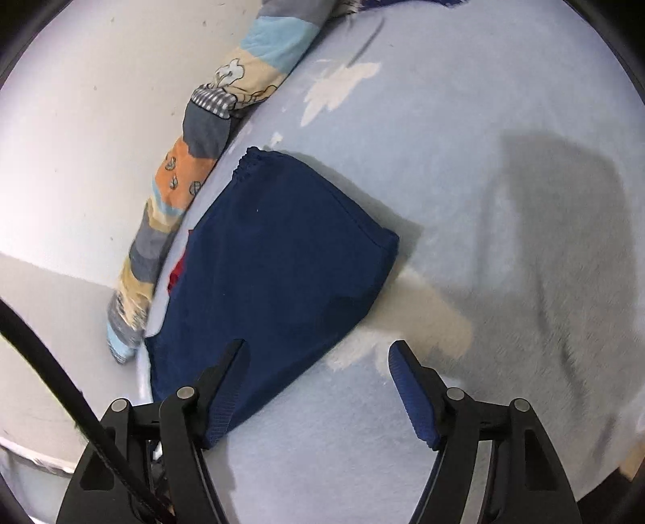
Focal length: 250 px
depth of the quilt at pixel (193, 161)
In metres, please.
0.49m.
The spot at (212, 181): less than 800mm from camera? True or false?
True.
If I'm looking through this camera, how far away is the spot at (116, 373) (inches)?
33in.
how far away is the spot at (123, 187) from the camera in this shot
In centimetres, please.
85cm.
